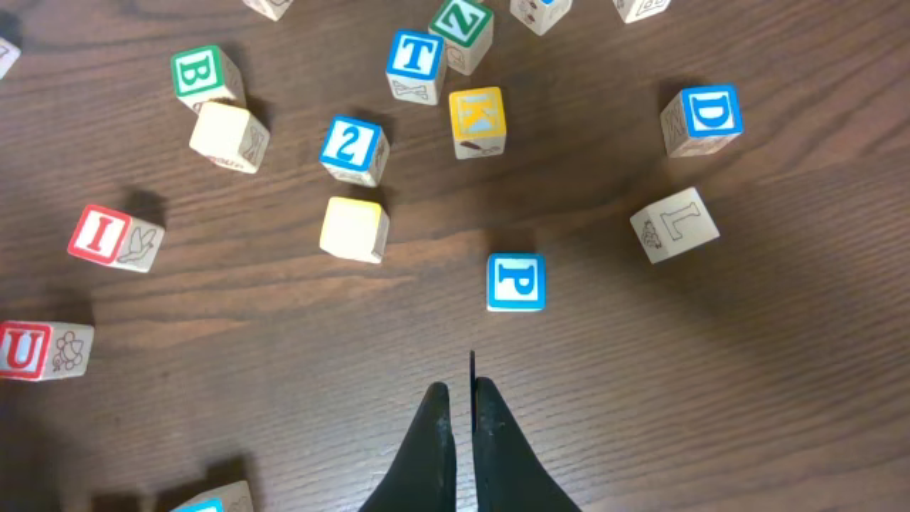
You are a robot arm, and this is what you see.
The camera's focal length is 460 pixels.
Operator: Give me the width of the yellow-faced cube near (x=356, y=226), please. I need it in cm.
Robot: ~3.4 cm
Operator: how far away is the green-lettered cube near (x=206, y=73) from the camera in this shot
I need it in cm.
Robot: ~27.7 cm
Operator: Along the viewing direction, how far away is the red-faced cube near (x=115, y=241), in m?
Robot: ~0.260 m
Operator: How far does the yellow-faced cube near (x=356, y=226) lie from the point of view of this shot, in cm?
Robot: ~25.5 cm
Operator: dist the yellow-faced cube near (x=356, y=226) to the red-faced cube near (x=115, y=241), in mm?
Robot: ~139 mm
